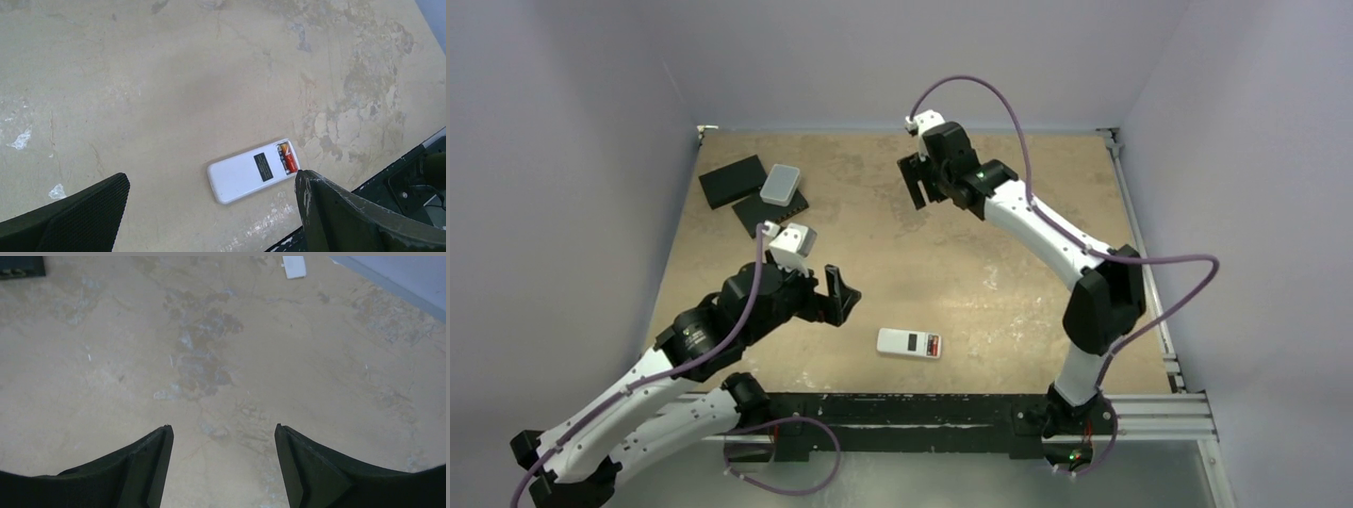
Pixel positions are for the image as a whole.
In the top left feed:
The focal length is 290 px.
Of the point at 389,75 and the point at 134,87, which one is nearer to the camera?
the point at 134,87

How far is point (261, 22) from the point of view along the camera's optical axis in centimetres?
46.6

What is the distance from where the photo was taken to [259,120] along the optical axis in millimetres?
419

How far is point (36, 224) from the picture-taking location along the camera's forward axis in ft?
0.266

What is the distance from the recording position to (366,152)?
1.543 feet

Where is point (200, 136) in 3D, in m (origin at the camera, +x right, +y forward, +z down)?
(-0.029, 0.385, 0.014)

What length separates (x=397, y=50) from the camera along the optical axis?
56.1 centimetres

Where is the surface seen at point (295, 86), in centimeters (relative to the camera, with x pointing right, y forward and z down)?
(11.7, 45.6, -6.5)

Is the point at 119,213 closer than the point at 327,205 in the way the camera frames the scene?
No

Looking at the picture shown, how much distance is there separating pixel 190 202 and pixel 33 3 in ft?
1.038

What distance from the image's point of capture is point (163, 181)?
355 millimetres

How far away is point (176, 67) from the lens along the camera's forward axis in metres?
0.398

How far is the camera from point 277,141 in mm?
405

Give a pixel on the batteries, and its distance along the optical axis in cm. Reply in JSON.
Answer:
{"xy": [287, 159], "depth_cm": 40.4}

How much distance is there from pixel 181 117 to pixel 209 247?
0.170m

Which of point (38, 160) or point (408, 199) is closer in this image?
point (38, 160)

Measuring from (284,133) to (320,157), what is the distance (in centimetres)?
7.1

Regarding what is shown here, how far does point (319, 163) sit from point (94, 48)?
35.7cm
